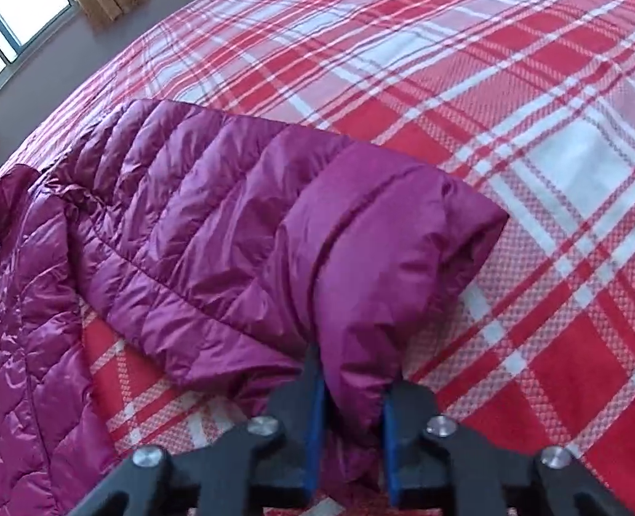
Prompt: how far is it pixel 512,228 to pixel 533,96
(Unit: cm) Return JSON.
Response: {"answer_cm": 9.2}

Prompt: Say which is nearer to the lens: pixel 533,96 or pixel 200,35. Return JSON.
Response: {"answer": "pixel 533,96"}

Prompt: Which is more close to camera, pixel 67,298 or pixel 319,280? Return JSON.
Response: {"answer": "pixel 319,280"}

Prompt: Is pixel 512,228 located more distant from the camera compared to pixel 363,45? Return JSON.
Response: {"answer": false}

